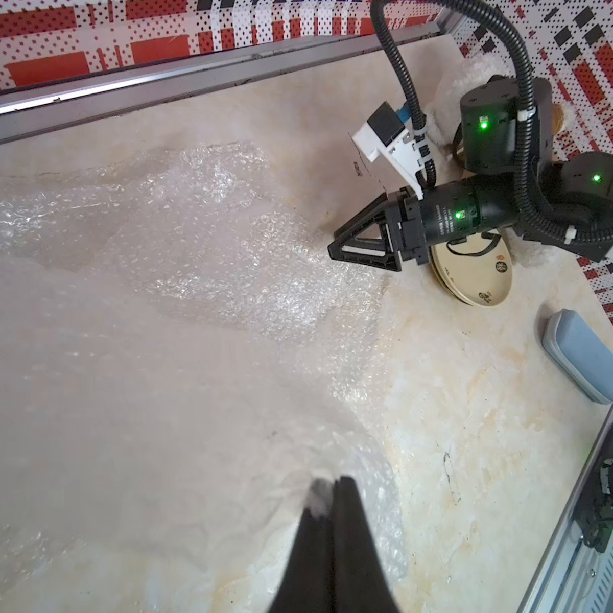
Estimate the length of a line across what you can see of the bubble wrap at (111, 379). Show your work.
True size ≈ 31.0 cm
Edge pixels: (98, 169), (122, 546)
Size in the image = √((122 − 98)² + (546 − 169)²) = 378 px
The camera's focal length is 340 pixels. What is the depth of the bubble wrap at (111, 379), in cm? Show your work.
Depth = focal length × true size ÷ size in the image = 340 × 31.0 ÷ 378 = 27.9 cm
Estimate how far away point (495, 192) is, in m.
0.33
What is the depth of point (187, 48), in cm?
41.4
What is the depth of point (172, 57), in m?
0.41
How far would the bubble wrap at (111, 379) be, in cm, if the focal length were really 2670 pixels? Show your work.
Depth = focal length × true size ÷ size in the image = 2670 × 31.0 ÷ 378 = 219.0 cm
